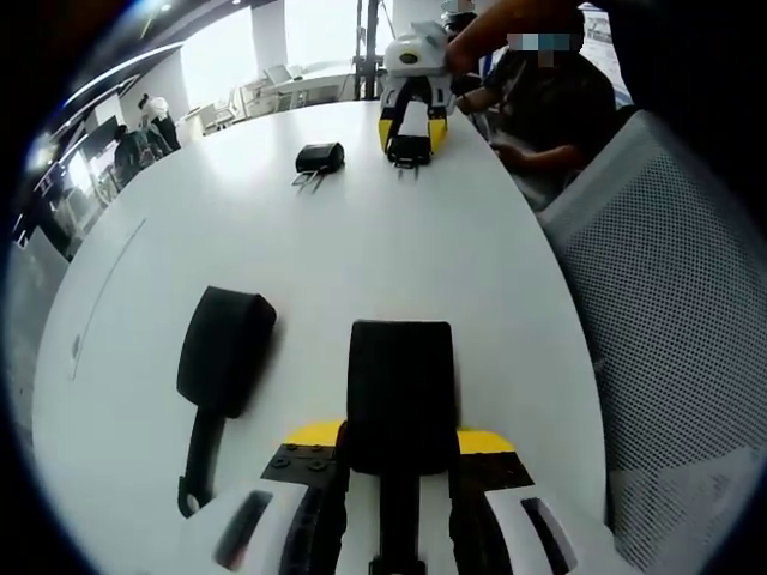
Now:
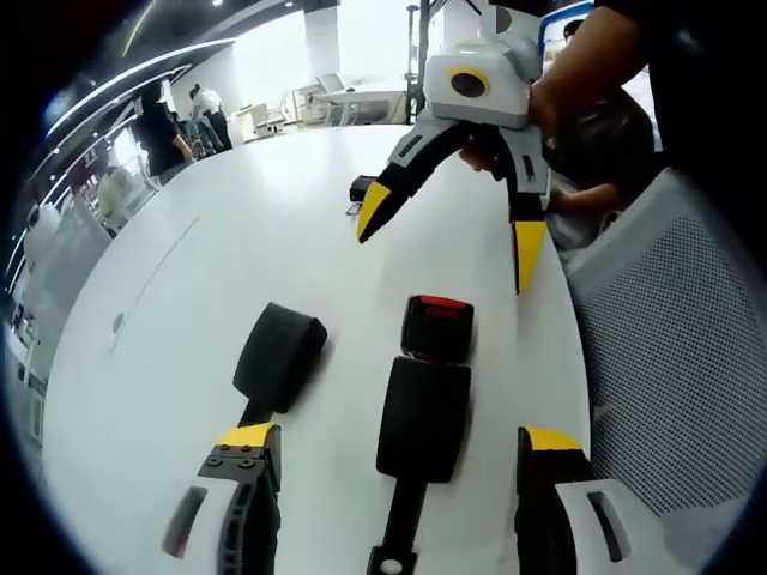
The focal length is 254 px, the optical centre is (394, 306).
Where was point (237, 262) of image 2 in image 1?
[183, 255]
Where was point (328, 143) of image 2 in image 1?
[277, 126]
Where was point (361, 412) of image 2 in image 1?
[325, 401]
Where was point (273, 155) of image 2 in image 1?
[222, 145]
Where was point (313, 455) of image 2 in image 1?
hidden
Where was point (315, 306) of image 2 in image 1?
[263, 285]
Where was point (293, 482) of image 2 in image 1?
hidden
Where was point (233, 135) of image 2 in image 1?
[182, 139]
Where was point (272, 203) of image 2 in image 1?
[217, 189]
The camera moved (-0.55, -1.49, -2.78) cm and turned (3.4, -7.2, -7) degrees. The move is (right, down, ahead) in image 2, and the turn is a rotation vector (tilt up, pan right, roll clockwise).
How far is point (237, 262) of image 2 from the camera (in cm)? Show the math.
In image 1: (183, 255)
Lens distortion: too large to triangulate
Depth by eye ~ 24.3 cm
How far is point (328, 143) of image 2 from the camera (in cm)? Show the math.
In image 1: (277, 126)
Lens distortion: too large to triangulate
Depth by eye ~ 45.0 cm
